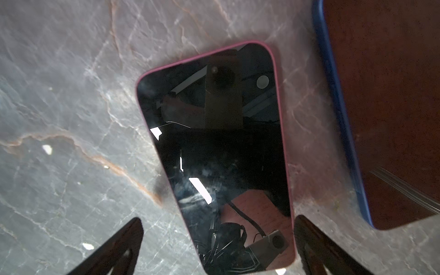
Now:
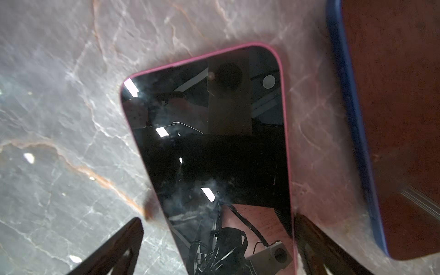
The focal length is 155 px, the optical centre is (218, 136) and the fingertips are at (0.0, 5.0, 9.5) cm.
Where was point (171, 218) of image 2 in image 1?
[181, 200]
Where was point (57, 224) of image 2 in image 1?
[72, 212]
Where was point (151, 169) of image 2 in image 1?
[162, 156]
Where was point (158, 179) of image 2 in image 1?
[168, 164]
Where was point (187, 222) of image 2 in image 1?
[196, 203]
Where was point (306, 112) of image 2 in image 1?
[298, 100]
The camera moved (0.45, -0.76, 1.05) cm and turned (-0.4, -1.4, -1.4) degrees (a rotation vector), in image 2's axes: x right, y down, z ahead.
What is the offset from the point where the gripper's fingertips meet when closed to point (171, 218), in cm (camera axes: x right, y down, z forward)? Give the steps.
Same point in image 1: (181, 200)
Lens distortion: small, but non-square pixels can throw off triangulation
Estimated depth: about 9.0 cm
Right of the camera: about -2.7 cm
Down from the camera: about 4.5 cm
From the fingertips = (right, down, depth) - fingertips = (-2.7, 4.5, 9.0) - (0.0, 5.0, 9.5) = (-2.7, -0.5, -0.5) cm
If I closed now, would that point be between the fingertips? maybe
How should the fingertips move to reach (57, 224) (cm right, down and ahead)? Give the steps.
Same point in image 1: (72, 212)
Lens distortion: small
With the camera's turn undone = (72, 212) rotated by (0.4, 1.4, 1.4) degrees = (78, 206)
Parallax in x = 78 - 57 = 21 px
Pixels from centre = 78 - 218 = -140 px
Depth = (focal length * move right - pixels from centre * move ahead) / parallax = (155 * 0.45 - (-140) * 1.05) / 21 = (69.75 - (-147)) / 21 = 216.75 / 21 = 10.3 cm
Right of the camera: about -10.8 cm
Down from the camera: about 5.5 cm
From the fingertips = (right, down, depth) - fingertips = (-10.8, 5.5, 10.3) - (0.0, 5.0, 9.5) = (-10.8, 0.5, 0.8) cm
If I closed now, would that point be between the fingertips? no
